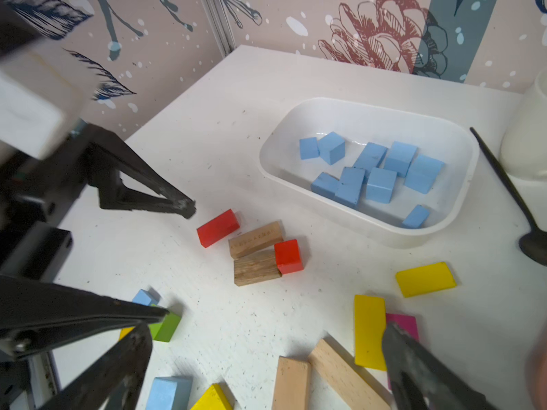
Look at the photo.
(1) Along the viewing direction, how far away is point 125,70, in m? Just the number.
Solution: 0.572
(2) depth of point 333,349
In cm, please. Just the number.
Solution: 23.4
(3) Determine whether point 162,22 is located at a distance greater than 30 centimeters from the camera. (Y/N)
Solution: Y
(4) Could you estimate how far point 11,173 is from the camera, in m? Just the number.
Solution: 0.119
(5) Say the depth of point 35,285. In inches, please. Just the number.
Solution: 3.9
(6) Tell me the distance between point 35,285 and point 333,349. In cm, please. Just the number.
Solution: 23.6
